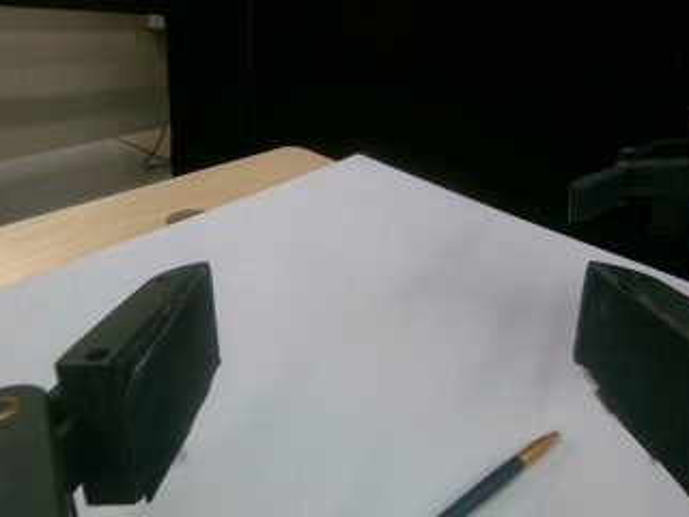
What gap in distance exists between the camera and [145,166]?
6.407 feet

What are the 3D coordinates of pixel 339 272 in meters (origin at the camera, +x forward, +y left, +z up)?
(0.365, 0.004, -0.011)

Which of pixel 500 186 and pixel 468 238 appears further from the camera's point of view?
pixel 500 186

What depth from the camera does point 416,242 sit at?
1.413 ft

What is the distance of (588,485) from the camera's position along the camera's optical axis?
0.240 metres

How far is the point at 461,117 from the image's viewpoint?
1.208m

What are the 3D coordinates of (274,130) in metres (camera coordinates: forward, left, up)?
(1.584, 0.236, 0.434)

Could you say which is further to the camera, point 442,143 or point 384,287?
point 442,143

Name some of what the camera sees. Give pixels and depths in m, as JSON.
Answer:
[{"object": "brush", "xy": [498, 481], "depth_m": 0.224}]

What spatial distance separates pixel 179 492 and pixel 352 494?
0.075 metres

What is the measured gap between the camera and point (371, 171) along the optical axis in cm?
55.8

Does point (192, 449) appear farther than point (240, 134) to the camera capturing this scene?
No

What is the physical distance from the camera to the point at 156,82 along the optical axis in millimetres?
1722

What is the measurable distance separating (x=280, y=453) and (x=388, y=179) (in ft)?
1.248

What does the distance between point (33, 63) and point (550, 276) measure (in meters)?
1.501

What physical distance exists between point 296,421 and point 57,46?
1.544m

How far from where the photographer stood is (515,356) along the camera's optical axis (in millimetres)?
318

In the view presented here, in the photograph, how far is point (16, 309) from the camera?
0.888 feet
